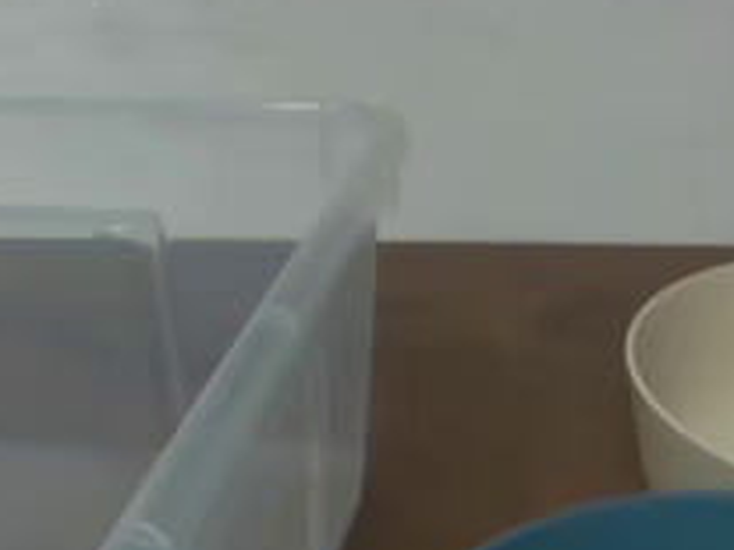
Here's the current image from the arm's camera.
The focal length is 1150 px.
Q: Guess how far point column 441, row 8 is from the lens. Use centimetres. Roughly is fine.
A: 56
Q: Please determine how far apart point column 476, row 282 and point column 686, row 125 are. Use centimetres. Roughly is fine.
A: 12
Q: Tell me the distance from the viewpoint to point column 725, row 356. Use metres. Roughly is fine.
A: 0.42
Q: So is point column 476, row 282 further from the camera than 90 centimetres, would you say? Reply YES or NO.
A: NO
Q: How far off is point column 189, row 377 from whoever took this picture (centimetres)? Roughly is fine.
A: 42
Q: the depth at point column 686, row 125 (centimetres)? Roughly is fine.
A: 57
